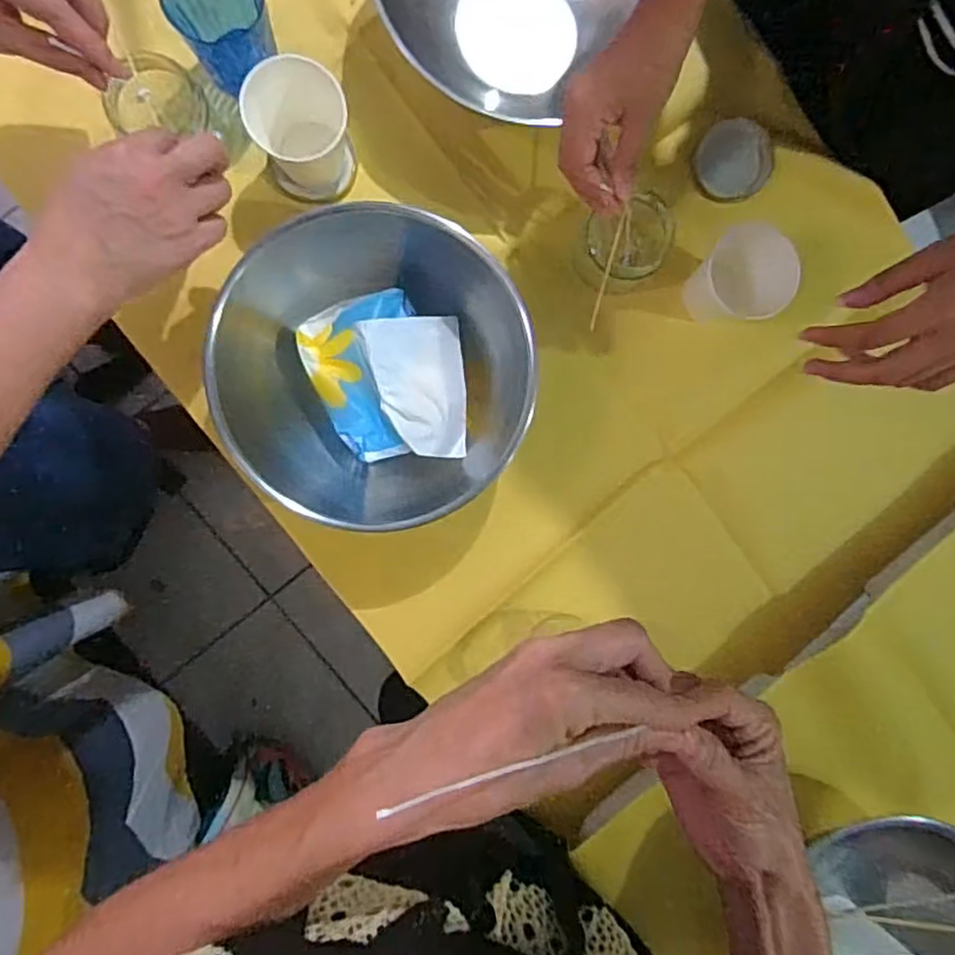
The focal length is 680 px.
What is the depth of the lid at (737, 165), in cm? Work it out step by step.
Edges: (732, 118), (732, 202)
True span ≈ 7.6 cm
Apparent span = 202 - 118 = 84 px
Distance = focal length * true span / apparent span = 680 * 7.6 / 84 = 61.5 cm
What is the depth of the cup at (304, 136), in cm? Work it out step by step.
Edges: (296, 54), (297, 199)
True span ≈ 11.5 cm
Apparent span = sqrt((297 - 296)^2 + (199 - 54)^2) = 145 px
Distance = focal length * true span / apparent span = 680 * 11.5 / 145 = 53.9 cm
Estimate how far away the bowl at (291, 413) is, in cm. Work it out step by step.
Edges: (202, 372), (538, 372)
True span ≈ 26.9 cm
Apparent span = 538 - 202 = 336 px
Distance = focal length * true span / apparent span = 680 * 26.9 / 336 = 54.4 cm
